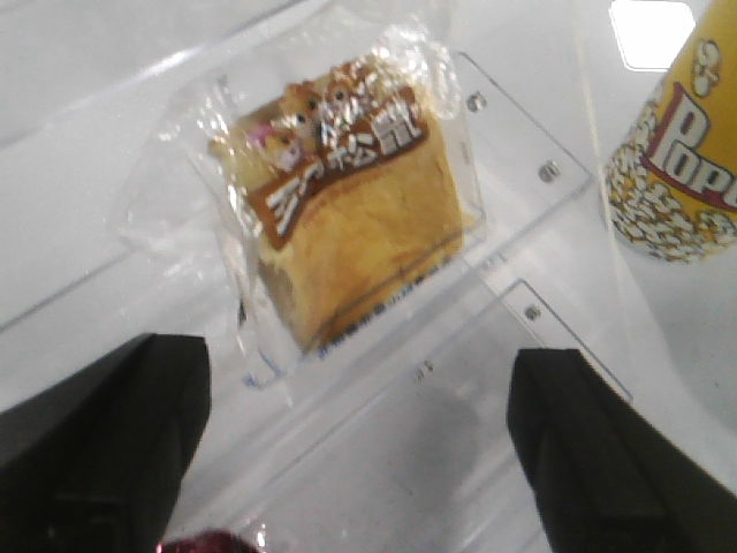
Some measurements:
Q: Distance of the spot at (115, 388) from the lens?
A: 90 mm
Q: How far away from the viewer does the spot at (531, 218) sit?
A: 366 mm
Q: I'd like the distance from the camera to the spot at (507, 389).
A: 316 mm
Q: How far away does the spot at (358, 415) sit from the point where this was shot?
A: 302 mm
